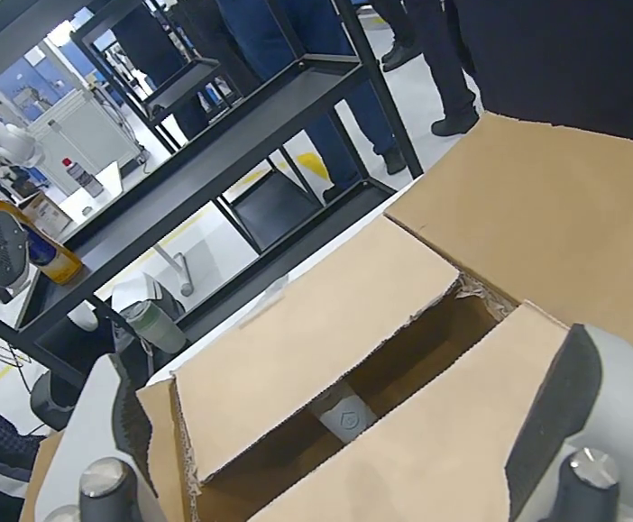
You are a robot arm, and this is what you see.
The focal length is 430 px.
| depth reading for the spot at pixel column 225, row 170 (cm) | 73.5 |
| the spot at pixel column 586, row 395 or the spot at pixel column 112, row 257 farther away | spot at pixel column 112, row 257 |
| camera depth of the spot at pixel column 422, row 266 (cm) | 29.1 |
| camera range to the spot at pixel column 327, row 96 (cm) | 75.2 |
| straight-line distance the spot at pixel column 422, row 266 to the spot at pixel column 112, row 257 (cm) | 59.6 |
